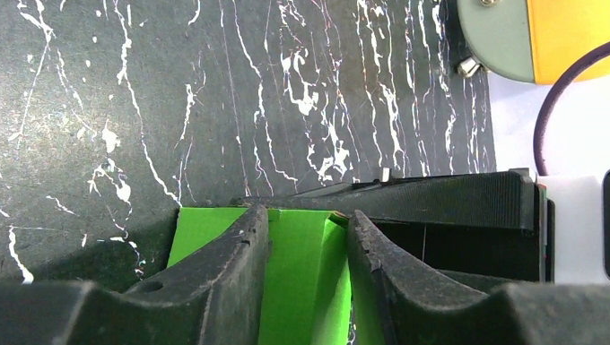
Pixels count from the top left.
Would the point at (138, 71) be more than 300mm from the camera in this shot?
No.
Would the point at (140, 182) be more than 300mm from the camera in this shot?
No.
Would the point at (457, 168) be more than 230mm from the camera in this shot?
Yes.
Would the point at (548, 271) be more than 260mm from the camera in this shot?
No.
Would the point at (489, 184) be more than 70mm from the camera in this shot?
Yes.
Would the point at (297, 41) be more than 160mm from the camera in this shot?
Yes.
